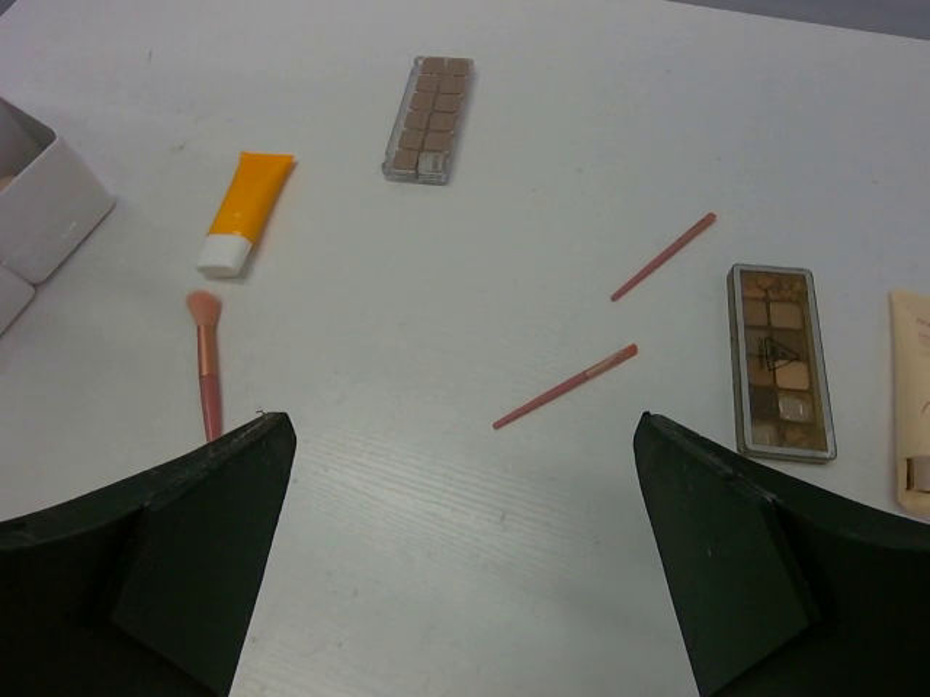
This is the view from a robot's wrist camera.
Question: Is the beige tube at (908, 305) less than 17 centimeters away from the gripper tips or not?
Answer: no

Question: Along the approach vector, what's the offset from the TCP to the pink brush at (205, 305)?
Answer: Roughly 19.8 centimeters ahead of the tips.

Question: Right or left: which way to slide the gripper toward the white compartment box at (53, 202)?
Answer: It's left for the white compartment box at (53, 202).

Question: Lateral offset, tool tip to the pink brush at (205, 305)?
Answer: That's 17.8 centimeters to the left.

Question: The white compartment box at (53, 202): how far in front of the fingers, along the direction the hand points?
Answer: Close to 26.1 centimeters.

